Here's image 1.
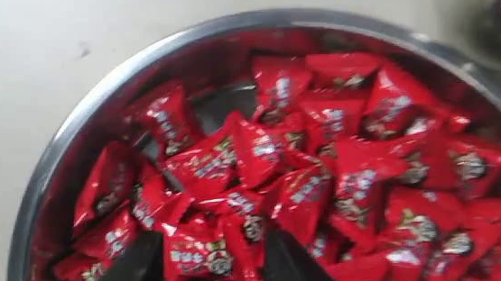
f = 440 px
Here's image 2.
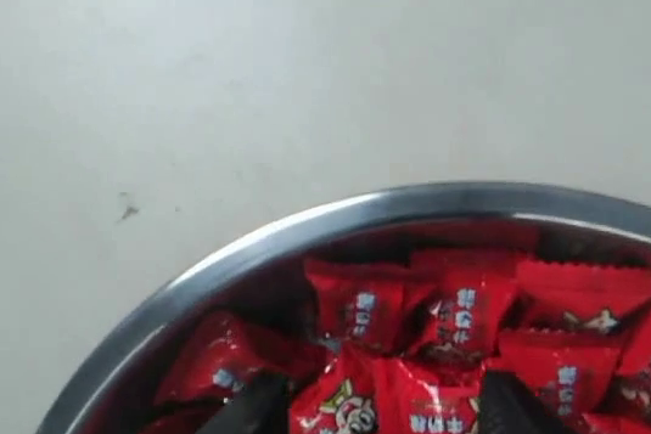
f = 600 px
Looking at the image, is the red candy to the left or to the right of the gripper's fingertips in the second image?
right
